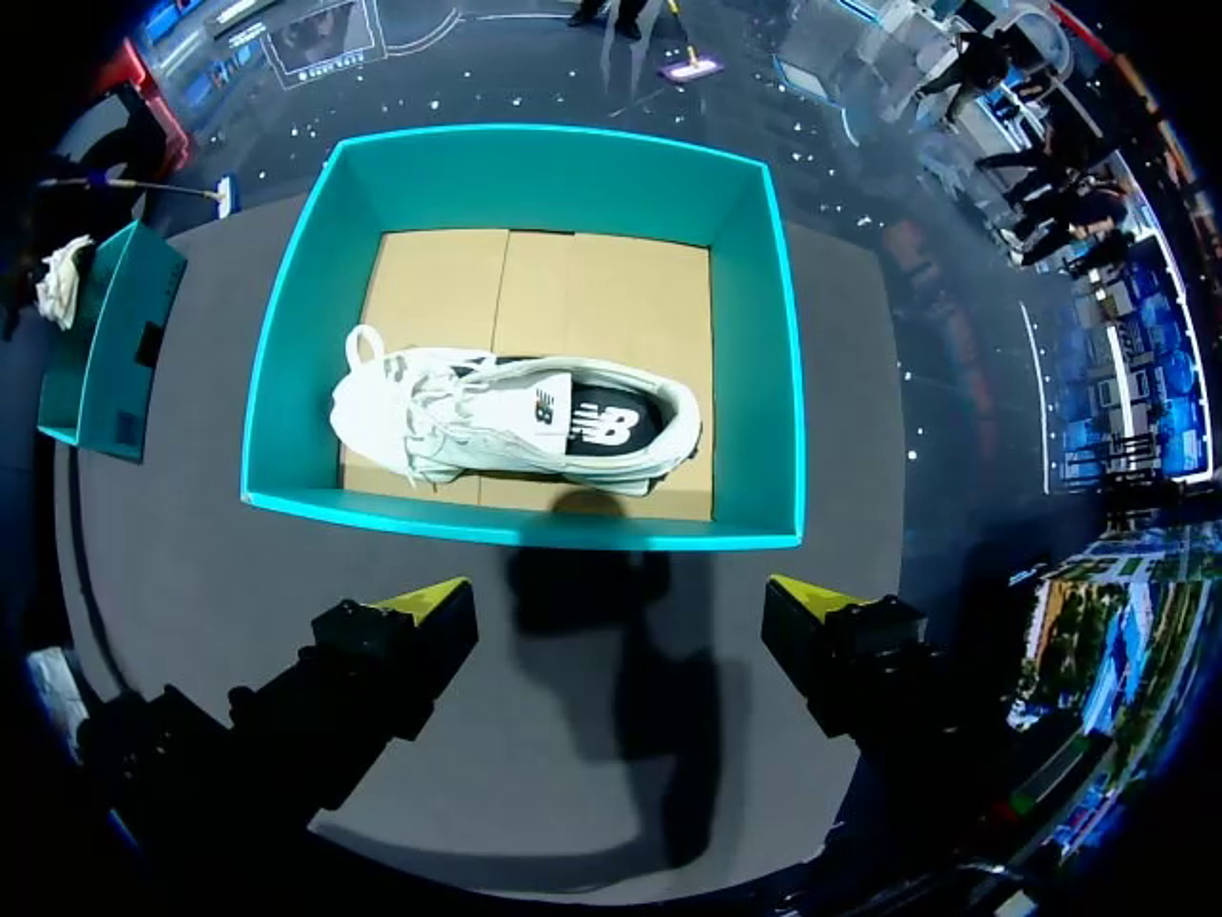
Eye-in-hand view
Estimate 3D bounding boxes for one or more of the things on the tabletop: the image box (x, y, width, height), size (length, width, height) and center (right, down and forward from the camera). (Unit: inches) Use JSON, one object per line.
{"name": "teal box", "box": [241, 124, 565, 426], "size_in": [15.2, 12.1, 5.6], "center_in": [-2.9, -4.0, 11.3]}

